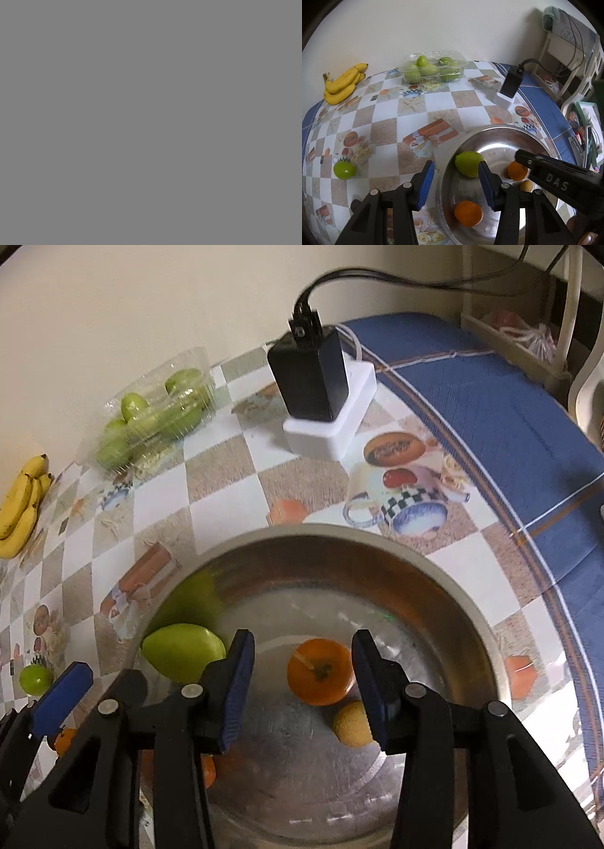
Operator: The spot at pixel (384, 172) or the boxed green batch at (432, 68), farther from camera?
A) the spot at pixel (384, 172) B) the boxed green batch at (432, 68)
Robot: B
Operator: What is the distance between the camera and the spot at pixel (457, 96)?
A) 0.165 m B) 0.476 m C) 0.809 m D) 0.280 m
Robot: D
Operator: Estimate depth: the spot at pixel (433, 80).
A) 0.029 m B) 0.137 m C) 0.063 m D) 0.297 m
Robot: D
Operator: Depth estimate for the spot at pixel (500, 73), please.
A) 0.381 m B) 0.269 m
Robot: A
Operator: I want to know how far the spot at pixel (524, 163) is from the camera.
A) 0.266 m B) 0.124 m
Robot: B
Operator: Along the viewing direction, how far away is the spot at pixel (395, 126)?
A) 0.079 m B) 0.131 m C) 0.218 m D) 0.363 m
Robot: C
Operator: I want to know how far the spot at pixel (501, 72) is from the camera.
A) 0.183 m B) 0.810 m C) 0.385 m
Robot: C
